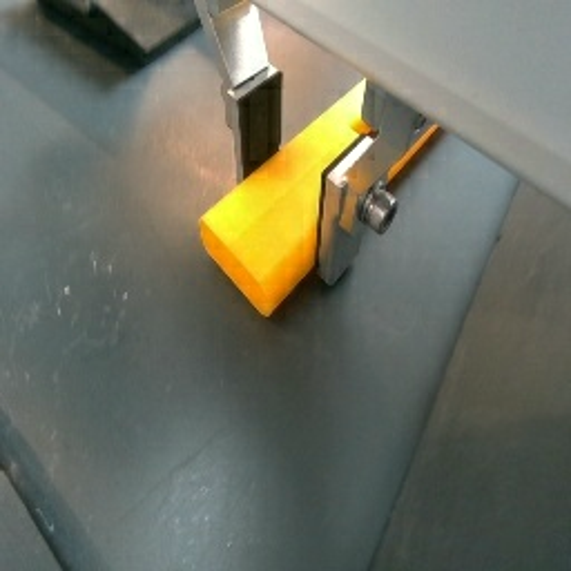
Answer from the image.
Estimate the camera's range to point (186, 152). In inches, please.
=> 7.0
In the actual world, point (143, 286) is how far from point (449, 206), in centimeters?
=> 14.0
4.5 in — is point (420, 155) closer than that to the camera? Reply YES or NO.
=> NO.
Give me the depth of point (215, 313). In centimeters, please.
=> 13.5
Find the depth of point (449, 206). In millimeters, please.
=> 163
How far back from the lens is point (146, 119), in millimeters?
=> 190
